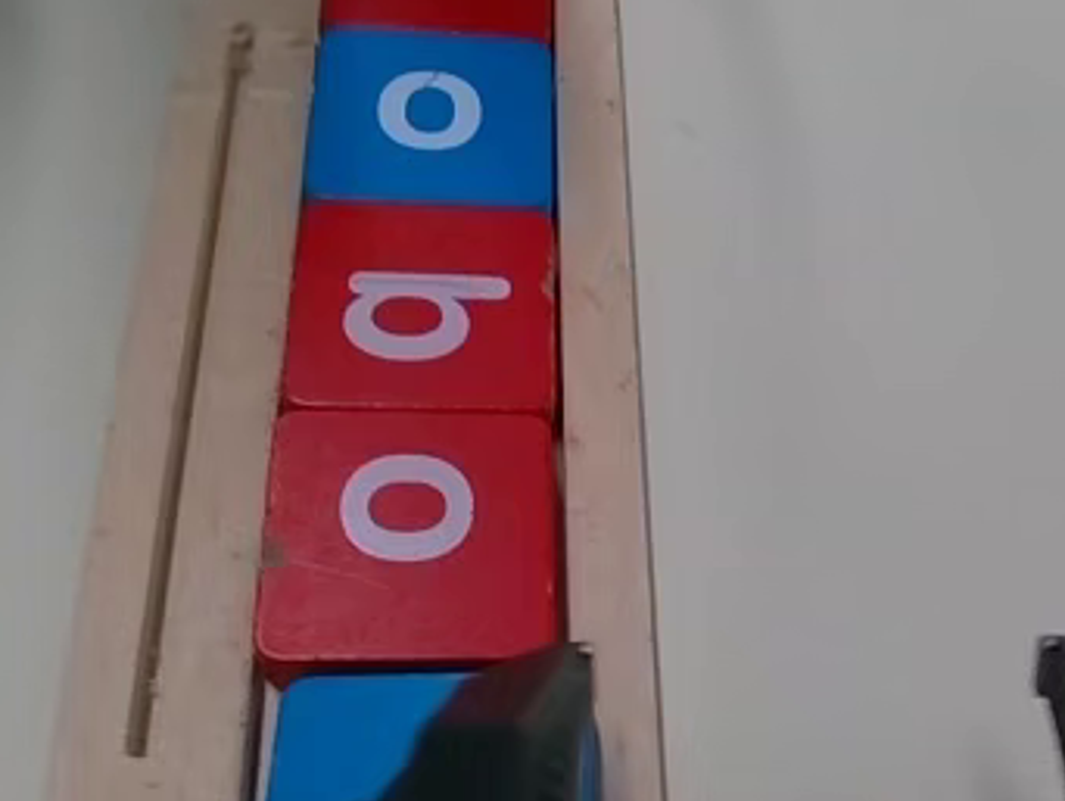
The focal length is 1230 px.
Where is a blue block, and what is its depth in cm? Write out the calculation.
Position in the image: (425, 116)
Edge pixels: (311, 113), (551, 124)
Apparent size = √((551 - 311)² + (124 - 113)²) = 240 px
Actual size ≈ 3.2 cm
Depth = focal length × actual size / apparent size = 1230 × 3.2 / 240 = 16.4 cm
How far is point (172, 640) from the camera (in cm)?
13.3
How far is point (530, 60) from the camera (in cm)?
17.2
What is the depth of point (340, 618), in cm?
13.2
